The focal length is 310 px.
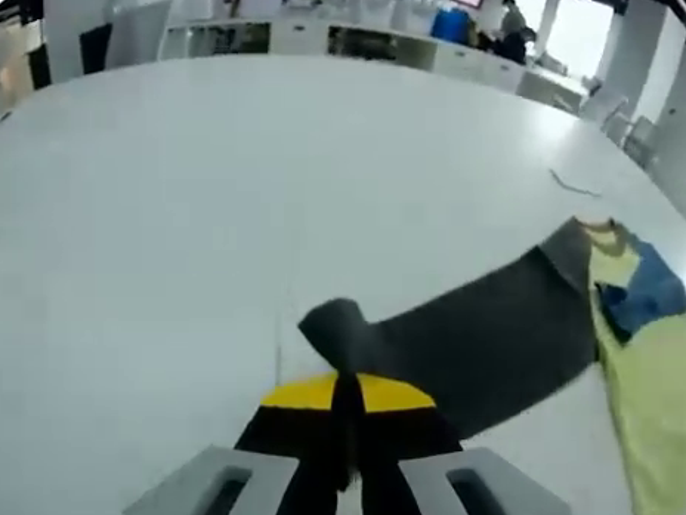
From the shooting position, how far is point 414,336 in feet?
0.729

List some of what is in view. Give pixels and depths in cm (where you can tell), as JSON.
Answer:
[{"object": "shirt", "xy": [664, 406]}, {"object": "large white table", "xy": [198, 206], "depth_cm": 28.8}, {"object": "dark grey sleeve", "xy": [464, 339], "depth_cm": 22.5}]

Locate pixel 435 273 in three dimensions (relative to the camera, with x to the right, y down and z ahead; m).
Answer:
(0.082, 0.014, 0.269)

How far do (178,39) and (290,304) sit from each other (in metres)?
2.647

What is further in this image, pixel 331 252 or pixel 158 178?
pixel 158 178

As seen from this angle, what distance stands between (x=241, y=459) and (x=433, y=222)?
29.5 centimetres

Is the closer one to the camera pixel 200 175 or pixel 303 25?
pixel 200 175

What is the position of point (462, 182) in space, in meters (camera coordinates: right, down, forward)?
(0.156, -0.097, 0.384)

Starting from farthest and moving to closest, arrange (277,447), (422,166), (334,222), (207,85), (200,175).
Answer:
(207,85), (422,166), (200,175), (334,222), (277,447)

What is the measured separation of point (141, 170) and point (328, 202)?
24.1 centimetres

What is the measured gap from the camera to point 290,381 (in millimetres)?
189

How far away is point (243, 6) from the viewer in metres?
1.551

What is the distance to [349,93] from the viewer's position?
1.852 feet

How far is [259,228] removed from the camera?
10.98 inches

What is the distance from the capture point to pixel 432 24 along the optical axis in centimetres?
181.9

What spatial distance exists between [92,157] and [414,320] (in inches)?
18.72

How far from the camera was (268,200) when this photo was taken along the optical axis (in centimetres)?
30.7

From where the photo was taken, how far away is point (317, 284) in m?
0.245
